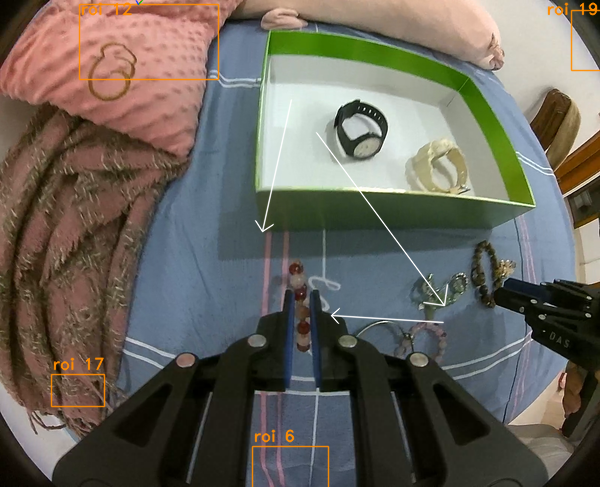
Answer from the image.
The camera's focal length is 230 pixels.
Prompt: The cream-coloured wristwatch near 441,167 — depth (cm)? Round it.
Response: 23

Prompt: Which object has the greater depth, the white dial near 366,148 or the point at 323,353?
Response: white dial near 366,148

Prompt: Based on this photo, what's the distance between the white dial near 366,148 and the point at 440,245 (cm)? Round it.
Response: 12

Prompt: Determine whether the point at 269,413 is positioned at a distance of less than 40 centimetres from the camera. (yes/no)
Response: yes

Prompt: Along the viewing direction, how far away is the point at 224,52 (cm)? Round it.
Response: 25

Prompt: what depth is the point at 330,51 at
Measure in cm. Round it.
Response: 20

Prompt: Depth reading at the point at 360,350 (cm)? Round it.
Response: 7

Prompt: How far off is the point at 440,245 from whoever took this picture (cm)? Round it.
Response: 20

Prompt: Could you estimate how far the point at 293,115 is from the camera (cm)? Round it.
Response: 22

